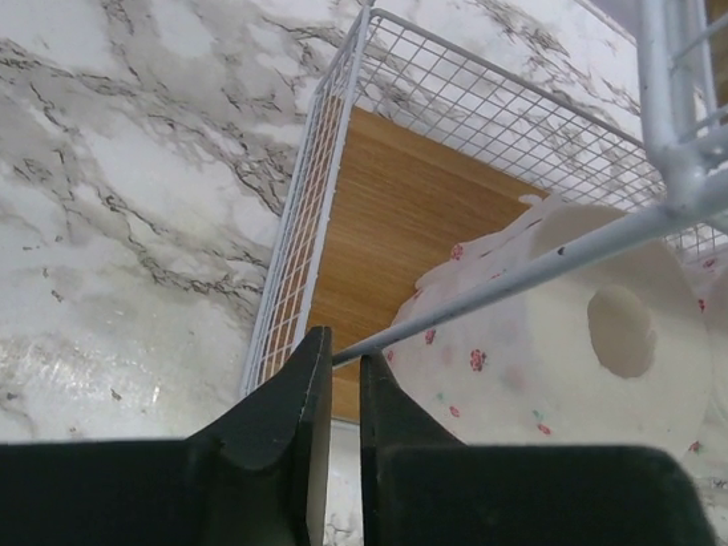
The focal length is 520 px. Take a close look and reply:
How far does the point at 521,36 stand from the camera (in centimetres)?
44.4

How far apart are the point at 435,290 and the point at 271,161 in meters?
0.126

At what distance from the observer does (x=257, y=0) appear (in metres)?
0.341

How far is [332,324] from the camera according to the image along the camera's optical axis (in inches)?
11.07

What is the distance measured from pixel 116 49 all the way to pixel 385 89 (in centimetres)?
16.8

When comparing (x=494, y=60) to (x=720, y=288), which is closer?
(x=720, y=288)

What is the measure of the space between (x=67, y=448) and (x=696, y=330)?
0.843 ft

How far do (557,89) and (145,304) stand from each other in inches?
14.65

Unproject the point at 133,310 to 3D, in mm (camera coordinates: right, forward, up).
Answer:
(-113, 255, -18)

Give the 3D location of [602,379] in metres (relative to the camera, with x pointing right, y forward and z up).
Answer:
(0.091, 0.195, -0.041)

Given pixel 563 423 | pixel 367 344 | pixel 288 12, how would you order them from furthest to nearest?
pixel 288 12 → pixel 563 423 → pixel 367 344

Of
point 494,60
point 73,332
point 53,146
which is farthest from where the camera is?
point 494,60

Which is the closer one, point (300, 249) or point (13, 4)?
point (300, 249)

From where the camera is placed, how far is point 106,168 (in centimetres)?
27.0

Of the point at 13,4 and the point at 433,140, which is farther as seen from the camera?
the point at 433,140

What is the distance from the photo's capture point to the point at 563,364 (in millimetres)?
189

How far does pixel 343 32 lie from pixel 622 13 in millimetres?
323

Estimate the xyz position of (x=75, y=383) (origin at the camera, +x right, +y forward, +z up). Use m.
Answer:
(-0.132, 0.236, -0.050)

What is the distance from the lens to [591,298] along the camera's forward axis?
21.0 centimetres

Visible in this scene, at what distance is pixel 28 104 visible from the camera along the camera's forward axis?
0.264 metres

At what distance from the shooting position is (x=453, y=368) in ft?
0.735

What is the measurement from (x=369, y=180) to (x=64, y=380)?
0.195 meters

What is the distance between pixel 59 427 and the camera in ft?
0.749
